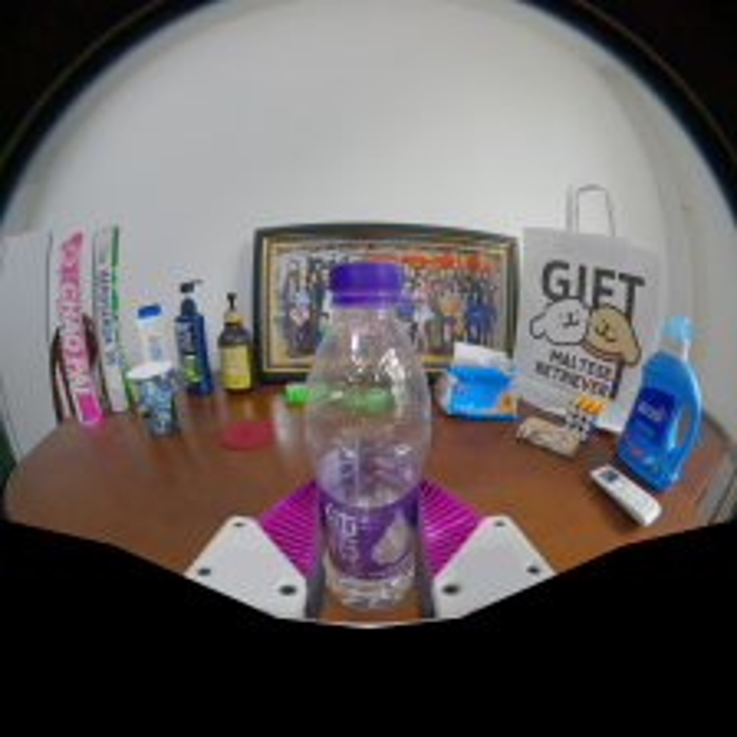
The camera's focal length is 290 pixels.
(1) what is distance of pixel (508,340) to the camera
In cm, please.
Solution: About 61.0 cm.
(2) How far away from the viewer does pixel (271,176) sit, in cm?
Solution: About 56.3 cm.
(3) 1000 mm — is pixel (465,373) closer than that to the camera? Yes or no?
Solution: Yes.
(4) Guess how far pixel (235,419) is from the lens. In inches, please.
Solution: About 17.6 in.
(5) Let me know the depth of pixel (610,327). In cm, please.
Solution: About 35.0 cm.
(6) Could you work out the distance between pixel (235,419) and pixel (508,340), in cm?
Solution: About 59.3 cm.
